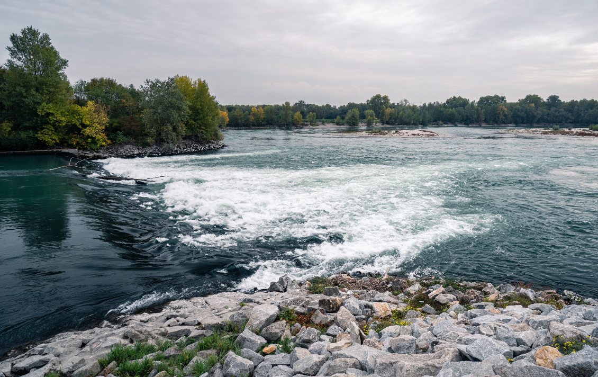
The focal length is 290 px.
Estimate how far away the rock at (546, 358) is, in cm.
364.8
